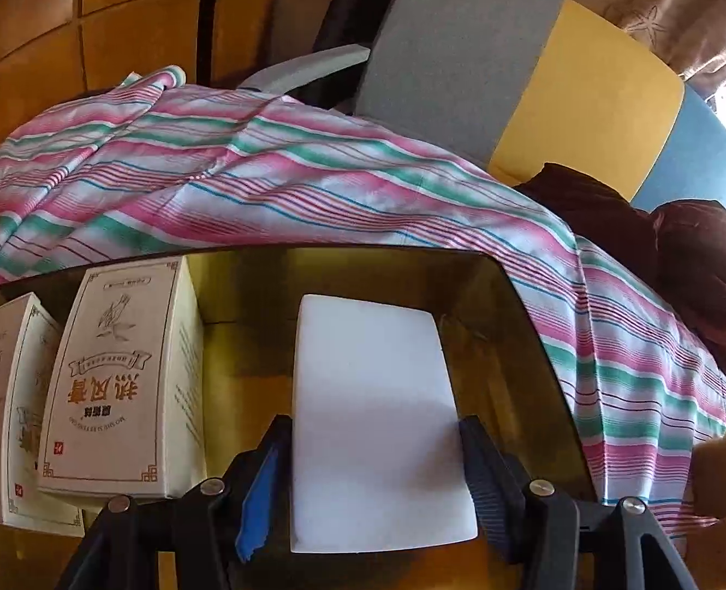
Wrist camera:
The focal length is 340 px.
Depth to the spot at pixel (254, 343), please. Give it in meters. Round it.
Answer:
0.15 meters
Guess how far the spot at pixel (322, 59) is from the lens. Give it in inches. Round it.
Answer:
22 inches
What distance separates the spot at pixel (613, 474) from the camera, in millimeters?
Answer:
142 millimeters
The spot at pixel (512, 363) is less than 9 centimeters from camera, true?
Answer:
no
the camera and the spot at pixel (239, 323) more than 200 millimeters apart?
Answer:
no
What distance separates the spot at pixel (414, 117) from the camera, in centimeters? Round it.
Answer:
75 centimeters
